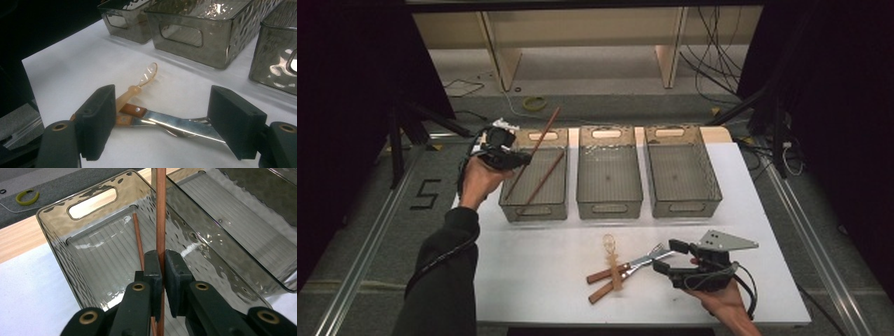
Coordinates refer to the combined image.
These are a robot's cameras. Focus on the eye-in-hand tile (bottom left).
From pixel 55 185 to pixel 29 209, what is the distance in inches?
11.52

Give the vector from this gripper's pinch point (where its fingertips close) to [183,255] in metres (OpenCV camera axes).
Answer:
(0.046, -0.003, 0.128)

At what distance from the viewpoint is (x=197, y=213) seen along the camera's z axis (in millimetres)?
213

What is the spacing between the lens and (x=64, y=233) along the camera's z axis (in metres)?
0.257

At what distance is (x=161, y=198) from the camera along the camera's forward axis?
3.48 inches

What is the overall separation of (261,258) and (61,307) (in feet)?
1.072

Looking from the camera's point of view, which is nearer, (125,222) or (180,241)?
(180,241)

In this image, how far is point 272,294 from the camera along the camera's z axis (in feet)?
0.573

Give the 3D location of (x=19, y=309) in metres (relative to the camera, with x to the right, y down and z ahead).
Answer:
(-0.185, 0.083, 0.216)

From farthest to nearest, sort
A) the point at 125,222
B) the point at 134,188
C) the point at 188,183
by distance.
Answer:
1. the point at 188,183
2. the point at 125,222
3. the point at 134,188

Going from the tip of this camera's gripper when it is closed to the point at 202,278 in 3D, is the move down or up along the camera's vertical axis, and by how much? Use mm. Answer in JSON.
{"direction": "down", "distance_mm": 33}

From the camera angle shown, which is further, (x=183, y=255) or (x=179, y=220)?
(x=183, y=255)

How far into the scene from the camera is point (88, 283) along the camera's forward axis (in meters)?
0.232

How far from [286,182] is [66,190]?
57.13 inches

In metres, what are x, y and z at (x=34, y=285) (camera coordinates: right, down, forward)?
(-0.176, 0.052, 0.232)

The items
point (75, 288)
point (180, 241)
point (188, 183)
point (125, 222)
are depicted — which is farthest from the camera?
point (188, 183)

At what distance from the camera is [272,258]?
0.256 metres

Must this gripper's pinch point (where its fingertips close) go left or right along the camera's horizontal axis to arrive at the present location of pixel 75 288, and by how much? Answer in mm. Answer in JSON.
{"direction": "left", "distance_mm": 89}

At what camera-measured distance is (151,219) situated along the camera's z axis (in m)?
0.277

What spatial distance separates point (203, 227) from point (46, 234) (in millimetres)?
208

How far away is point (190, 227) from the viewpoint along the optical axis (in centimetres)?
19.0

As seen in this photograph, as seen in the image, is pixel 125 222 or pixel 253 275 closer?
pixel 253 275

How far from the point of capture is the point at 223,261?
0.171 metres

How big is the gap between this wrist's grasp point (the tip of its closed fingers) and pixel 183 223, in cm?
10.3

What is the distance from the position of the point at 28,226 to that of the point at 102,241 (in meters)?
0.162

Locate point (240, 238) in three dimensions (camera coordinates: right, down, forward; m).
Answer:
(0.165, -0.025, 0.271)

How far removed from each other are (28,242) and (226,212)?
37.8 centimetres
